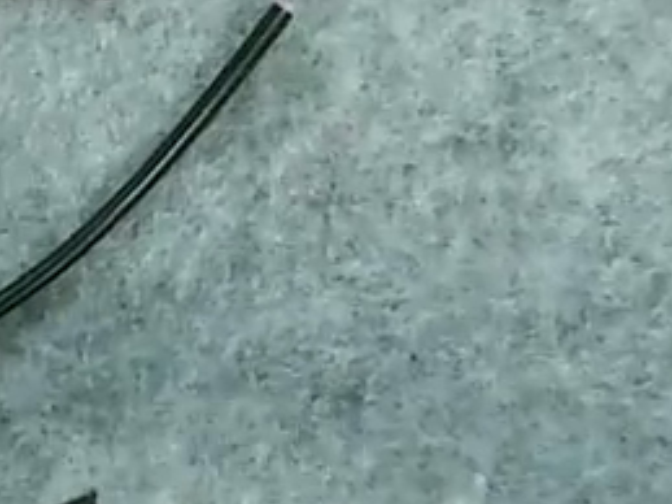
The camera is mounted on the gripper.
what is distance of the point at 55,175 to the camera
0.171 meters
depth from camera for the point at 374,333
0.166 meters
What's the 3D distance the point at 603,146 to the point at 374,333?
0.039 meters
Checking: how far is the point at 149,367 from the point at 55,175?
0.032 meters
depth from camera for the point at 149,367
0.168 meters
